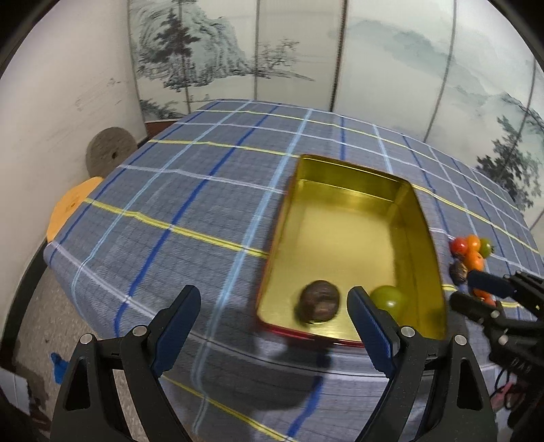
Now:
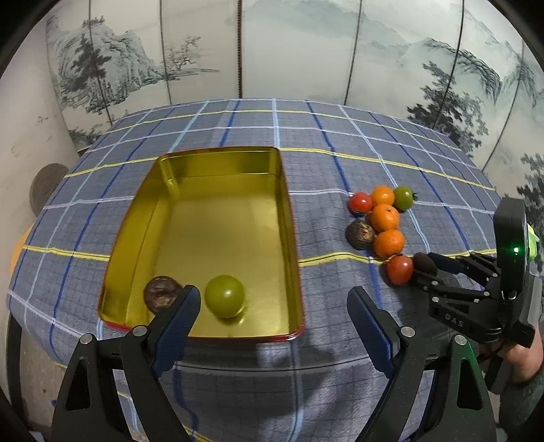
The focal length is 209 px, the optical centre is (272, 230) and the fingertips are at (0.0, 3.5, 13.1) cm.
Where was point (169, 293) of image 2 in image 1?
[333, 299]
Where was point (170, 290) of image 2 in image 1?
[334, 296]
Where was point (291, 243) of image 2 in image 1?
[427, 271]
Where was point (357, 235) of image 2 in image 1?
[458, 273]
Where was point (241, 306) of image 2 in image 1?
[401, 317]
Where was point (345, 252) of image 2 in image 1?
[450, 285]
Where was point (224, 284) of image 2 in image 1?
[387, 294]
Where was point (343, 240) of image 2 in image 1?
[448, 274]
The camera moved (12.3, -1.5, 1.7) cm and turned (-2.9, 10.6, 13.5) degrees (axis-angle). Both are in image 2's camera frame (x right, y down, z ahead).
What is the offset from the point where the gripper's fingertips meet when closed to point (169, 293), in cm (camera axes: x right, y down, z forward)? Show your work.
Match in image 1: (333, 299)
Lens distortion: too large to triangulate
Estimated depth ≈ 16.2 cm
Right of the camera ≈ -9.0 cm
Down from the camera ≈ 5.5 cm
From the fingertips = (right, down, depth) - fingertips = (-9.0, 5.5, 16.2) - (0.0, 3.5, 13.1) = (-9.0, 2.0, 3.1) cm
Between the fingers? no
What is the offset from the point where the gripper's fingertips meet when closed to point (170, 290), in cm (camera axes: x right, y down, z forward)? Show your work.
Match in image 1: (334, 296)
Lens distortion: too large to triangulate
Estimated depth ≈ 16.3 cm
Right of the camera ≈ -9.0 cm
Down from the camera ≈ 5.3 cm
From the fingertips = (right, down, depth) - fingertips = (-9.0, 5.3, 16.3) - (0.0, 3.5, 13.1) = (-9.0, 1.8, 3.2) cm
Between the fingers? no
